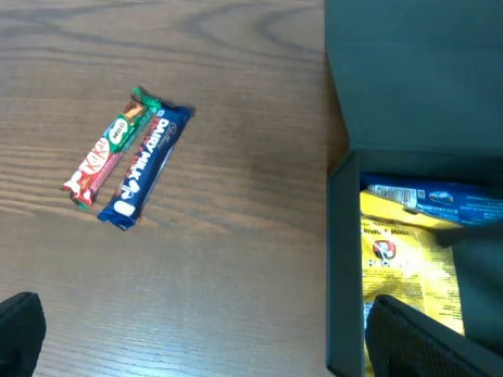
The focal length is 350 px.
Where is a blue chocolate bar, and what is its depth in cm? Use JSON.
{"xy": [120, 213], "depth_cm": 35.1}
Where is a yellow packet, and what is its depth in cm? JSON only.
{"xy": [410, 274], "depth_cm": 28.5}
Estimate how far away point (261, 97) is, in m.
0.397
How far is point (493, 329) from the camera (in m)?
0.308
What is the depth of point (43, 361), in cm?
33.7
